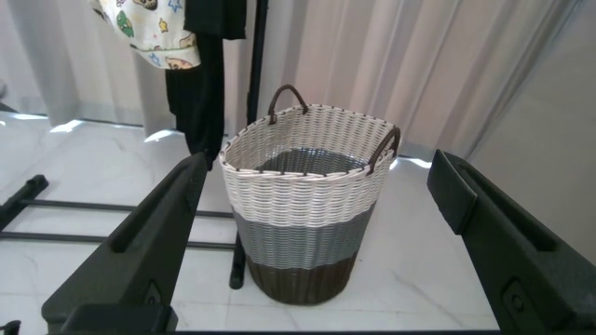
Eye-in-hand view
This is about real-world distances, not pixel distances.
The estimated distance from the spot at (139,121) to the spot at (157,162) is 0.32 m.
The distance from the camera to the spot at (139,121) is 1.45 m.
The estimated depth of the spot at (20,96) from the camera is 1.39 m.
Between the spot at (305,167) and the spot at (157,162), the greater distance from the camera belongs to the spot at (157,162).
The depth of the spot at (549,130) exceeds that of the spot at (188,129) by 0.32 m.
The spot at (408,61) sits 1.29 m from the camera.
A straight line from the spot at (305,167) to the spot at (20,96) would be 1.41 m long.
